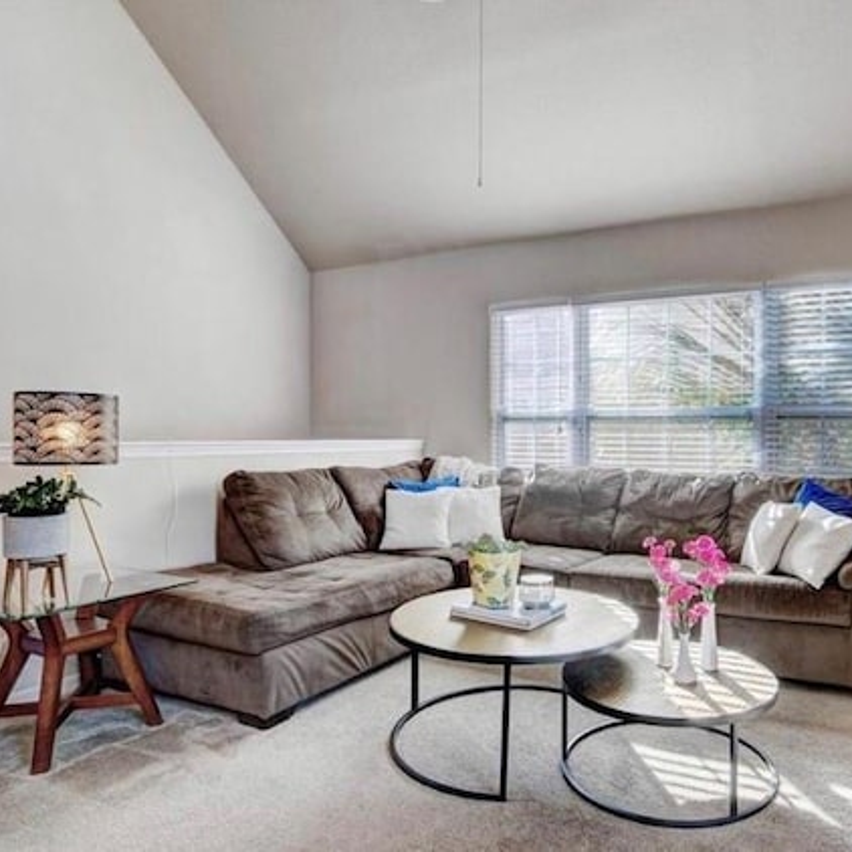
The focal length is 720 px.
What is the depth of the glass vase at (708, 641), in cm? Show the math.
Opposite edges: (707, 601), (709, 672)
True span: about 23.2 cm
Span in the image = sqrt((709 - 707)^2 + (672 - 601)^2) = 71 px
Distance from the camera = focal length * true span / span in the image = 720 * 23.2 / 71 = 235.3 cm
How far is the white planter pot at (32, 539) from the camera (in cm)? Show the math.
Opposite edges: (2, 539), (69, 535)
True span: about 24.1 cm
Span in the image = sqrt((69 - 2)^2 + (539 - 535)^2) = 67 px
Distance from the camera = focal length * true span / span in the image = 720 * 24.1 / 67 = 259.0 cm
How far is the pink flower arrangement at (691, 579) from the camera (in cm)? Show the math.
Opposite edges: (686, 540), (686, 635)
True span: about 30.5 cm
Span in the image = 635 - 540 = 95 px
Distance from the camera = focal length * true span / span in the image = 720 * 30.5 / 95 = 231.2 cm
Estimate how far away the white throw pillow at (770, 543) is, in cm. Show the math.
Opposite edges: (783, 502), (751, 571)
True span: about 35.8 cm
Span in the image = sqrt((783 - 751)^2 + (571 - 502)^2) = 76 px
Distance from the camera = focal length * true span / span in the image = 720 * 35.8 / 76 = 339.2 cm
